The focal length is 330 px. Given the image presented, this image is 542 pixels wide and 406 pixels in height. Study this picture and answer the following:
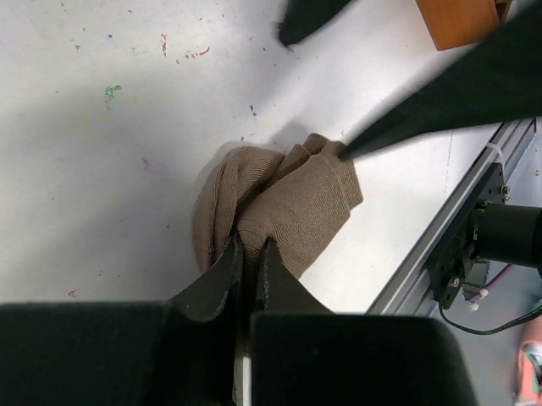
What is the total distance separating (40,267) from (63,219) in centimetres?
1.9

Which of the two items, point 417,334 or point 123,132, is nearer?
point 417,334

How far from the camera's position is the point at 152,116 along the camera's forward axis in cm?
13.8

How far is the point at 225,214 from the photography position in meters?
0.14

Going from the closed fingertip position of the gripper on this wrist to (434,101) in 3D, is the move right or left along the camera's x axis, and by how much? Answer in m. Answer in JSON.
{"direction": "right", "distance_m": 0.045}

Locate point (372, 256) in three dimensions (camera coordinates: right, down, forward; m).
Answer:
(0.080, 0.040, 0.259)

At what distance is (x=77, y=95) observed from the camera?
120 millimetres

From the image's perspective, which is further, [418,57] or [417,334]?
[418,57]

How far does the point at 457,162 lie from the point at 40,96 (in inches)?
14.47

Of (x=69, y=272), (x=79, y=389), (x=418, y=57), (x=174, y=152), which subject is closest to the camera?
(x=79, y=389)

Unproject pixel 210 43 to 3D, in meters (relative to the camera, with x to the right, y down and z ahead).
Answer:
(-0.027, -0.075, 0.152)

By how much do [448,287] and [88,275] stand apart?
333 mm

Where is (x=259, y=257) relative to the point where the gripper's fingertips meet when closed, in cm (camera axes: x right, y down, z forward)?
(0.2, 0.1, -3.1)

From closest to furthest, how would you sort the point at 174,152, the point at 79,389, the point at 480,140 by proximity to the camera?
the point at 79,389, the point at 174,152, the point at 480,140

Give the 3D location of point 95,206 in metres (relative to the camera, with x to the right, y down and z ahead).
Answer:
(-0.068, 0.001, 0.128)

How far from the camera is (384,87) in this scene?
248mm

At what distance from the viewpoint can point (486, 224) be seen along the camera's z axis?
346 mm

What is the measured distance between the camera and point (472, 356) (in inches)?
17.61

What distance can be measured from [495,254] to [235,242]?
0.33 metres

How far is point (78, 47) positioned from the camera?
0.389 ft

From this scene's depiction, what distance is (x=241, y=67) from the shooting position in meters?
0.16

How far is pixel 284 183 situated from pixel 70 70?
0.09 meters

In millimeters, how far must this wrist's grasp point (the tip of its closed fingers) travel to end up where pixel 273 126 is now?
69

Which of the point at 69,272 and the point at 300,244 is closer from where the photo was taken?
the point at 69,272

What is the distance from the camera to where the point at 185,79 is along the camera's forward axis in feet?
0.48

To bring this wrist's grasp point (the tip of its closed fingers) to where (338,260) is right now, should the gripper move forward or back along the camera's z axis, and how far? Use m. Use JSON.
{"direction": "forward", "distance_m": 0.081}

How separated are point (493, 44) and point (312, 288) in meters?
0.17
